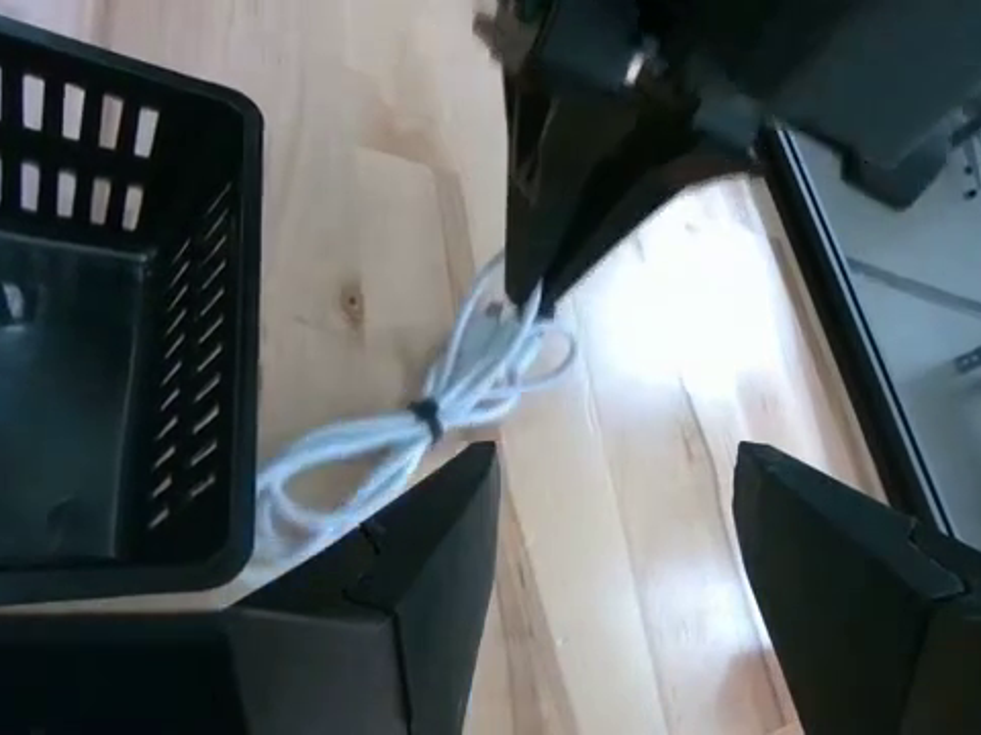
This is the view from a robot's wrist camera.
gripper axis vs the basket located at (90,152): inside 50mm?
Nope
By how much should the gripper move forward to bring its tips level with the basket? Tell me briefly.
63mm forward.
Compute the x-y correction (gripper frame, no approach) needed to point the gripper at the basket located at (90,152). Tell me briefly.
It's 120mm left and 48mm up.
